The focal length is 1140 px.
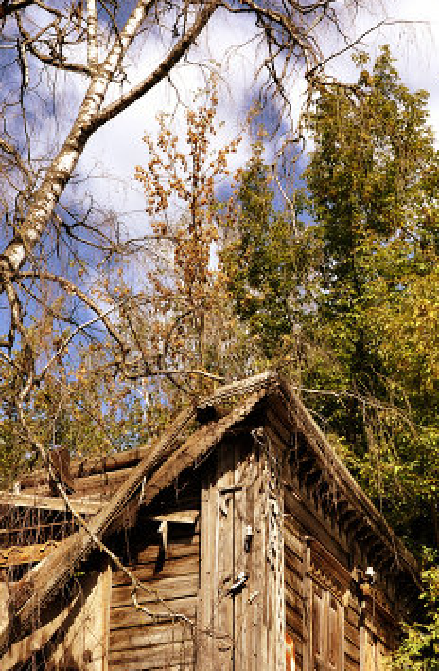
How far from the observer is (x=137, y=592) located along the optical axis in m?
10.6

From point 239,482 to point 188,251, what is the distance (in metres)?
13.4

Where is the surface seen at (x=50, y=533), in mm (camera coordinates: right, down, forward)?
(-1683, 1958, 11317)

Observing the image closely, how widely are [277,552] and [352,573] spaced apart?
141 inches

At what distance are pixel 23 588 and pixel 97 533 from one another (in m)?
1.01

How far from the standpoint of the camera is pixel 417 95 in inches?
768

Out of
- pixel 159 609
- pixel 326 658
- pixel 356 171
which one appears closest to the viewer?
pixel 159 609

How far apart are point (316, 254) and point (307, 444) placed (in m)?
7.64

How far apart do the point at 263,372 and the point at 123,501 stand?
1751mm

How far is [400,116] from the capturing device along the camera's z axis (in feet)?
63.3

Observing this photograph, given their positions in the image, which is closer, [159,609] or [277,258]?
[159,609]

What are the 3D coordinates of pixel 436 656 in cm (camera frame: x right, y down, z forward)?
(271, 402, 1469)

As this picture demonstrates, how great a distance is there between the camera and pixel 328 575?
510 inches

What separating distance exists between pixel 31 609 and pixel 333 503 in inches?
168

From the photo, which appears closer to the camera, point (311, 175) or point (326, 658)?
point (326, 658)

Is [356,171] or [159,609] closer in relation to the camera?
[159,609]

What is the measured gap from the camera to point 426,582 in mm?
15664

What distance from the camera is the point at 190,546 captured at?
10503 millimetres

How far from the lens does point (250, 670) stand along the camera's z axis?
32.4ft

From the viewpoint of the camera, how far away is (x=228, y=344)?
1384cm

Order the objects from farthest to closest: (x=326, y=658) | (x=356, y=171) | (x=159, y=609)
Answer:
(x=356, y=171)
(x=326, y=658)
(x=159, y=609)

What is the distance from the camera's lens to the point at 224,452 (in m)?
10.6

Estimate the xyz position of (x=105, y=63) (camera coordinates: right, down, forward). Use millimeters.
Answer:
(-1176, -2794, 11558)
